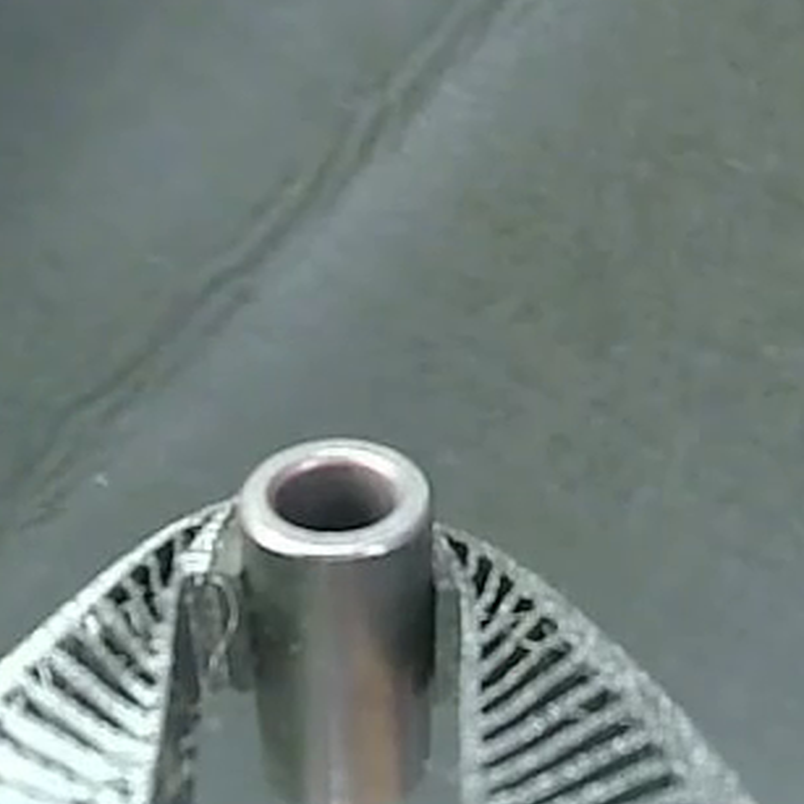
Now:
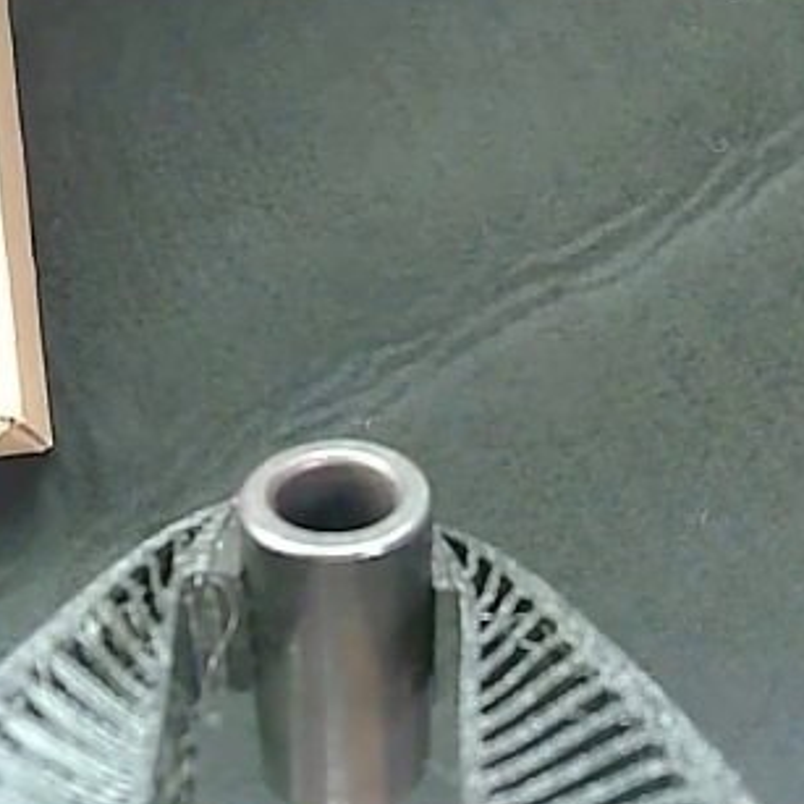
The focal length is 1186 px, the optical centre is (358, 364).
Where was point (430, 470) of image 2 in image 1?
[176, 503]
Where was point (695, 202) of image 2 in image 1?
[347, 164]
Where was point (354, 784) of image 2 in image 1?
moved
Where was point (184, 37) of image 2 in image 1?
out of view
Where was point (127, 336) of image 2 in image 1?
out of view
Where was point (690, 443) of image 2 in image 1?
[410, 391]
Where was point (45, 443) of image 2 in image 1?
out of view
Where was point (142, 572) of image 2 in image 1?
on the gripper
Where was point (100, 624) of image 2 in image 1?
on the gripper
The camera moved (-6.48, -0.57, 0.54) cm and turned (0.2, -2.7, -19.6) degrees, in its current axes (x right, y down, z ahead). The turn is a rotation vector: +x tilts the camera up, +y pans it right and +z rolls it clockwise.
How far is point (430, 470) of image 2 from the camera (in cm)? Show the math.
Same point in image 1: (176, 503)
Lens distortion: small
Without the rotation = (176, 503) rotated by (-0.2, 2.7, 19.6) degrees = (195, 447)
Parallax in x = 195 - 430 = -235 px
Pixels from centre = 195 - 358 = -163 px
Depth = (focal length * move right - pixels from centre * move ahead) / parallax = (1186 * (-6.48) - (-163) * 0.54) / (-235) = (-7685.28 - (-88.02)) / (-235) = -7597.26 / (-235) = 32.3 cm
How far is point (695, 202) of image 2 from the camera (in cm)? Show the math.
Same point in image 1: (347, 164)
Lens distortion: small
Without the rotation = (347, 164) rotated by (-0.2, 2.7, 19.6) degrees = (469, 185)
Parallax in x = 469 - 695 = -226 px
Pixels from centre = 469 - 358 = 111 px
Depth = (focal length * move right - pixels from centre * move ahead) / parallax = (1186 * (-6.48) - 111 * 0.54) / (-226) = (-7685.28 - 59.94) / (-226) = -7745.22 / (-226) = 34.3 cm
